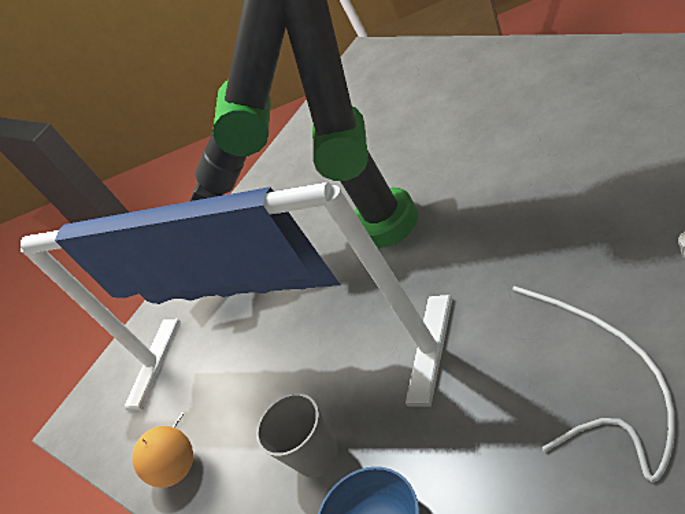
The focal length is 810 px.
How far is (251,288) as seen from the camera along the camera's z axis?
3.379 ft

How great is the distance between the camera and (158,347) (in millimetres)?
1236

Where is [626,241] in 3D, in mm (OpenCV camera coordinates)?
(343, -18, 987)

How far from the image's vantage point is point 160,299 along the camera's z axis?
3.623 feet

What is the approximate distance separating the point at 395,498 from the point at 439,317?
0.243m

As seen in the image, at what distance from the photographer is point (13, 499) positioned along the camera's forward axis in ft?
8.545

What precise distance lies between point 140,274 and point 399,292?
328 mm

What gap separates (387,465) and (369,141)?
24.13 inches

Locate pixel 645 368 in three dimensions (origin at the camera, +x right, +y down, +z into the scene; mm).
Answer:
(323, 118, 866)

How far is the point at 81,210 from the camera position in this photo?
2780 mm

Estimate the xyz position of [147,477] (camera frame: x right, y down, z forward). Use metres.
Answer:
(-0.248, 0.280, 1.012)

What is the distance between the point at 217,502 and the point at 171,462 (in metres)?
0.076

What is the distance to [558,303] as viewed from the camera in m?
0.965

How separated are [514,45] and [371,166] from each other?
414 mm

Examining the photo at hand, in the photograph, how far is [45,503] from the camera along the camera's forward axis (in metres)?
2.523

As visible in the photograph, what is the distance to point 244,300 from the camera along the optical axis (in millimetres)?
1236

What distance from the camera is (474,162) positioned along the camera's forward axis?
47.54 inches

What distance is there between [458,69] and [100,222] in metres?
0.698
